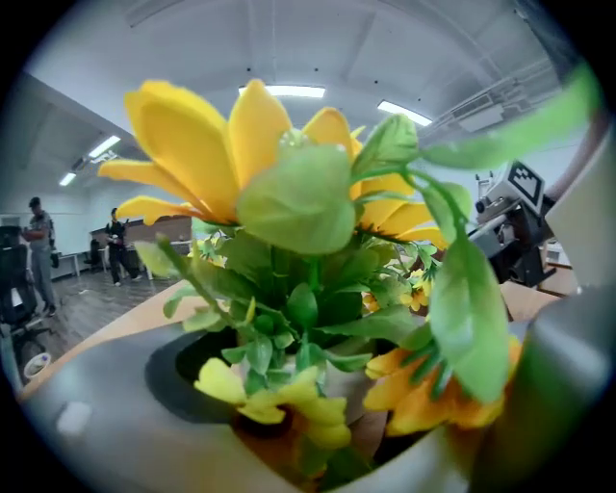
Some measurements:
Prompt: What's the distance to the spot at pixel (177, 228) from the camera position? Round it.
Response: roughly 2.78 m

